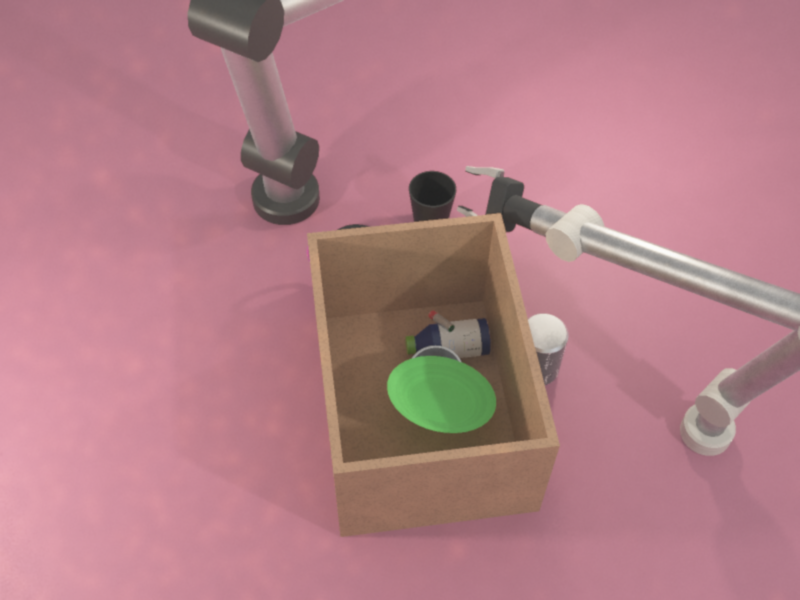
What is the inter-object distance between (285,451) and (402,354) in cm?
25.3

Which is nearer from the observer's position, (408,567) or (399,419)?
(408,567)

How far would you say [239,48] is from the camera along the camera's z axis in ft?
4.61

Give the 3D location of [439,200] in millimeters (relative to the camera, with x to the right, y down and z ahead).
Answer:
(71, -179, 1799)

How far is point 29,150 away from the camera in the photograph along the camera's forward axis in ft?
6.26

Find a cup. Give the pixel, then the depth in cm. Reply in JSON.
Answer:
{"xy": [431, 194], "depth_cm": 179.3}

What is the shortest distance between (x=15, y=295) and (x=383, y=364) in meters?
0.65

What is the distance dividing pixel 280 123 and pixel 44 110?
623mm

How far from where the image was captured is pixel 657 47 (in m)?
2.09

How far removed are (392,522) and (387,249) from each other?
0.41m

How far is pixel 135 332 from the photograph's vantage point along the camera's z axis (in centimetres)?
167.7

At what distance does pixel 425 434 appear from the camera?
1.57 m

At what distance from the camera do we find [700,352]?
1665mm

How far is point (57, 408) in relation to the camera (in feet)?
5.23

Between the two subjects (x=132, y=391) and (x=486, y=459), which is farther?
(x=132, y=391)

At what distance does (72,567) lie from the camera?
1447 mm

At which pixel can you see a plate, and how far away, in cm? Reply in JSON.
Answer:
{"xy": [441, 394], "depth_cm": 153.6}

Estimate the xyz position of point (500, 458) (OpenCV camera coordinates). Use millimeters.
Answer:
(133, 210, 1329)
